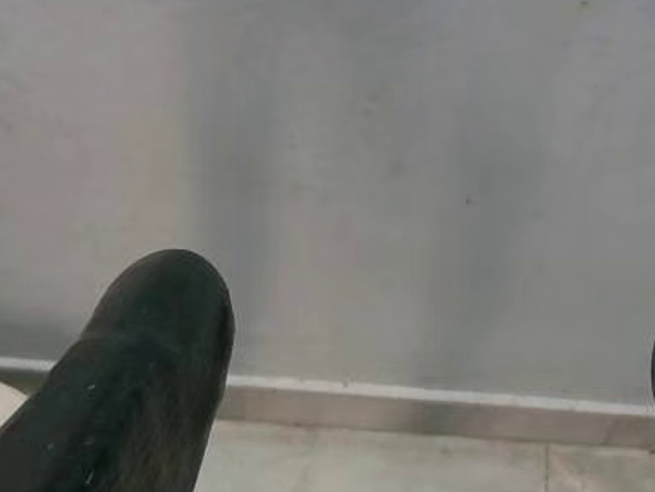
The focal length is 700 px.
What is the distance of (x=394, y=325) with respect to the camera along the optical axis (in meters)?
0.940

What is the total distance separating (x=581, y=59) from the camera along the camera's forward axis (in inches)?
28.42

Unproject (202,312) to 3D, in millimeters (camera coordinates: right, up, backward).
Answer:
(-15, -8, -90)

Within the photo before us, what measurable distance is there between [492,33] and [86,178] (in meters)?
0.490

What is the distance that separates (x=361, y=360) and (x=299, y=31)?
1.529ft

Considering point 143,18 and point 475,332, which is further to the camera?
point 475,332

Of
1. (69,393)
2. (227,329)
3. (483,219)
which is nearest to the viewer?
(69,393)

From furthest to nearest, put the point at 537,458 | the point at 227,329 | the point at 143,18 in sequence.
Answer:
the point at 537,458 → the point at 143,18 → the point at 227,329

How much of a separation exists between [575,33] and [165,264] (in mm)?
702

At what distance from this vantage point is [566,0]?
683 mm

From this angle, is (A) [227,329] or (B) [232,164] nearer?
(A) [227,329]

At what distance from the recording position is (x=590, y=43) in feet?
2.329

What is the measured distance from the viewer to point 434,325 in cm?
93.7

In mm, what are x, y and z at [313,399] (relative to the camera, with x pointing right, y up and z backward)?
(-18, -225, -1018)

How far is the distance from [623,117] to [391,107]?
260mm

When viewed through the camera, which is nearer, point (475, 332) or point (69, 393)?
point (69, 393)

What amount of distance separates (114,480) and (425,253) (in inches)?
32.31

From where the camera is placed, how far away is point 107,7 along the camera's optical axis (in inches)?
28.41

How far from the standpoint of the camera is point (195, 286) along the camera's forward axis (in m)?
0.094

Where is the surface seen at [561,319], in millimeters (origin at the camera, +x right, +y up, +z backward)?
(319, -100, -923)

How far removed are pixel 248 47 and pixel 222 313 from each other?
0.675 meters

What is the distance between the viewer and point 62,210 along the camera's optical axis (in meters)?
0.878

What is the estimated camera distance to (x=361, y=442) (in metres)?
1.034
